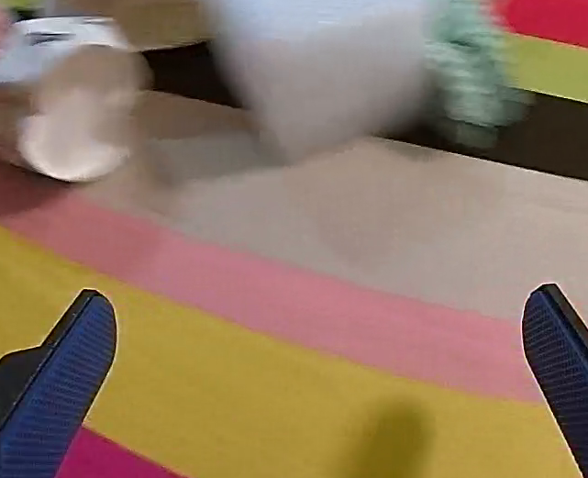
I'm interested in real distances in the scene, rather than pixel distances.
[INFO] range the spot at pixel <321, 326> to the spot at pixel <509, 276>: 2.2 inches
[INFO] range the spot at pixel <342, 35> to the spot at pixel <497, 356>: 3.9 inches
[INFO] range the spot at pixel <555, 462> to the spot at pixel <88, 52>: 7.2 inches
